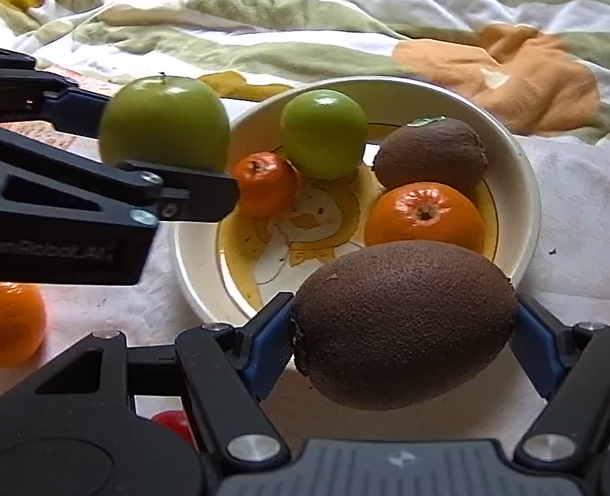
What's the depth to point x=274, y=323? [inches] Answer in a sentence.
Its depth is about 4.8 inches.
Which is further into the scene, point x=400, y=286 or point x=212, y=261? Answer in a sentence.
Point x=212, y=261 is farther.
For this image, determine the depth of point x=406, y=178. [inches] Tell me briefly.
Looks like 10.4 inches.
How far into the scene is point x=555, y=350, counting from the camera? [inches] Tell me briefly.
3.7 inches.
